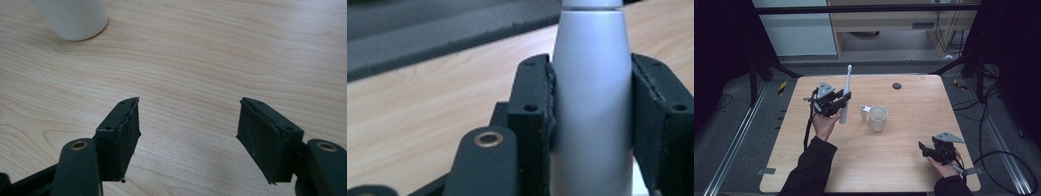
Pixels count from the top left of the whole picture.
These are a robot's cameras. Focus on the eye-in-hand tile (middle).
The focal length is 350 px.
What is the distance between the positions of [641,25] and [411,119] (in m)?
0.358

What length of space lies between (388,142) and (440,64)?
125 millimetres

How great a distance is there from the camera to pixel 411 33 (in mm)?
1553

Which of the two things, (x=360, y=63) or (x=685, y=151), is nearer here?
(x=685, y=151)

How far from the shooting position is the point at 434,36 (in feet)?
5.055

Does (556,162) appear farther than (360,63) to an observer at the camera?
No

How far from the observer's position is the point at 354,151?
1.166 feet

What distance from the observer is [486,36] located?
1.538 m

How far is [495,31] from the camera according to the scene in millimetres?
1567

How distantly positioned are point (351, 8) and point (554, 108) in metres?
1.845

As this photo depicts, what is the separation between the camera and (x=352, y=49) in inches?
57.88

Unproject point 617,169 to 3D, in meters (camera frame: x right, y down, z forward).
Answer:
(0.027, 0.020, 0.096)

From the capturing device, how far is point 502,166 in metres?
0.065

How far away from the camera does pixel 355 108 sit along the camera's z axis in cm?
39.6

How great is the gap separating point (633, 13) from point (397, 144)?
39.8 cm

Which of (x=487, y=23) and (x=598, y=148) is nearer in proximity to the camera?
(x=598, y=148)

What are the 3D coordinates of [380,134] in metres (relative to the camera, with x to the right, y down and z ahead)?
(-0.140, 0.035, 0.370)
